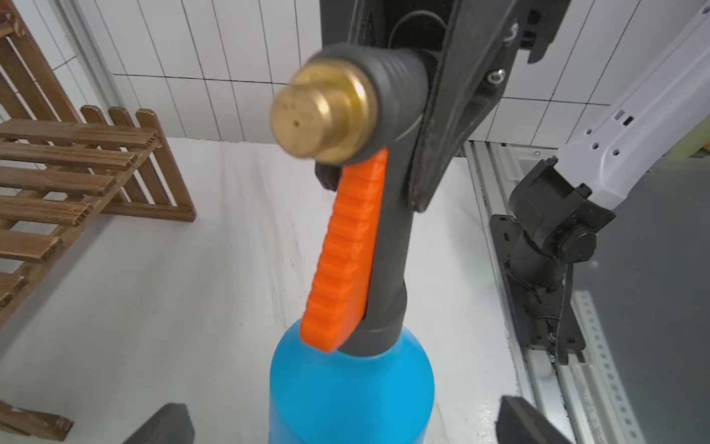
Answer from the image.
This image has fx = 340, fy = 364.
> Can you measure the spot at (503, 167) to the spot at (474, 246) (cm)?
about 18.6 centimetres
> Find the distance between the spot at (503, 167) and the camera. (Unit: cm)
about 60.1 centimetres
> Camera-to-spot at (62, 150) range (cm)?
about 34.6 centimetres
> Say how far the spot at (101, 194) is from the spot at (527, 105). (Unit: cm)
about 62.8 centimetres
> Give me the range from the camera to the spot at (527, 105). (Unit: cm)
about 59.7 centimetres
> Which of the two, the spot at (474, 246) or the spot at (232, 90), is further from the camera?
the spot at (232, 90)
